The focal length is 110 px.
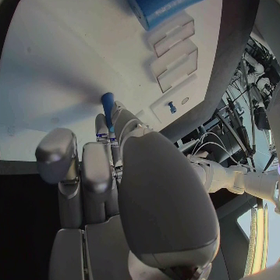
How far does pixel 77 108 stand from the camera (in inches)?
5.13

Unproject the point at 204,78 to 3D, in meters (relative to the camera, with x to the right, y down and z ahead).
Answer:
(0.153, -0.119, 0.209)

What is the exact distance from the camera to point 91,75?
4.20 inches

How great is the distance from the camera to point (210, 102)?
377mm

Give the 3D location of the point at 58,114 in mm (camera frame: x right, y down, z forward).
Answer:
(-111, -30, 118)

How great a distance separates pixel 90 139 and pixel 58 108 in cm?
10.0

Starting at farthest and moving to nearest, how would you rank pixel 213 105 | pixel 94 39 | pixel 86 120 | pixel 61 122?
pixel 213 105, pixel 86 120, pixel 61 122, pixel 94 39

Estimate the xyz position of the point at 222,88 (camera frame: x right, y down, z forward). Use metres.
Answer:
(0.303, -0.159, 0.307)

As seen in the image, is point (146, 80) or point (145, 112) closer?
point (146, 80)

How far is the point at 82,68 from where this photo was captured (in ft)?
0.308

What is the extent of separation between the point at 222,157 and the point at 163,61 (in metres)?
1.618

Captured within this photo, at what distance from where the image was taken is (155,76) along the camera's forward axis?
0.133 meters

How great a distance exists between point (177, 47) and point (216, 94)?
1.097 ft

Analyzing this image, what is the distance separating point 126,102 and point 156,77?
0.065 m

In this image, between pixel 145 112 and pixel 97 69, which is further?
pixel 145 112

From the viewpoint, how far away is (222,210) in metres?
2.341

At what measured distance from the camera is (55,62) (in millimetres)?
72

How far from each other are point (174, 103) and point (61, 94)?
0.226 meters

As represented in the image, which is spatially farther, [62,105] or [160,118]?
[160,118]

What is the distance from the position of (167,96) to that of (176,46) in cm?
10.1

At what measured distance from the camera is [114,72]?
4.70 inches

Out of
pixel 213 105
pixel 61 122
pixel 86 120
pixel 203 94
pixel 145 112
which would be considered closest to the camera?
pixel 61 122

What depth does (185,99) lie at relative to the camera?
0.795ft
